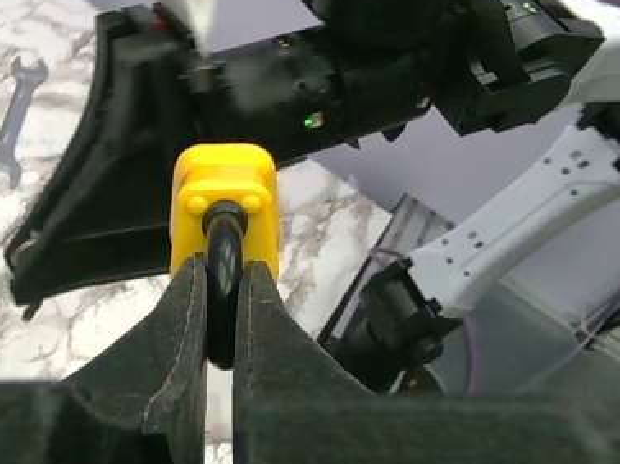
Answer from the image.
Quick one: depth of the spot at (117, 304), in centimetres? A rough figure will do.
62
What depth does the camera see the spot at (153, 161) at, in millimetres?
255
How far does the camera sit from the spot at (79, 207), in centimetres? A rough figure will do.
25
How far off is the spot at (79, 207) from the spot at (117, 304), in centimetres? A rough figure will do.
38
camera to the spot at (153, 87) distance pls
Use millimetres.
237
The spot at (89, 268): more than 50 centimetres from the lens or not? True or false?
false
